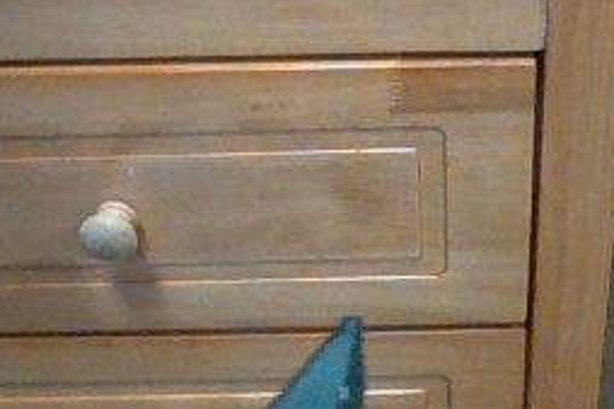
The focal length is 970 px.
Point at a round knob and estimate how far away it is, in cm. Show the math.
Location: (109, 235)
Edge pixels: (78, 231), (138, 231)
Size in pixels = 138 - 78 = 60 px
Physical size ≈ 2.5 cm
Distance from the camera = focal length × physical size / size in pixels = 970 × 2.5 / 60 = 40.4 cm
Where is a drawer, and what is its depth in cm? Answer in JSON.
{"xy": [296, 197], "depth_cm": 43.0}
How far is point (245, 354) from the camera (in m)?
0.48
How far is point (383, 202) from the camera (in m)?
0.43
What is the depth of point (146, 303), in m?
0.46
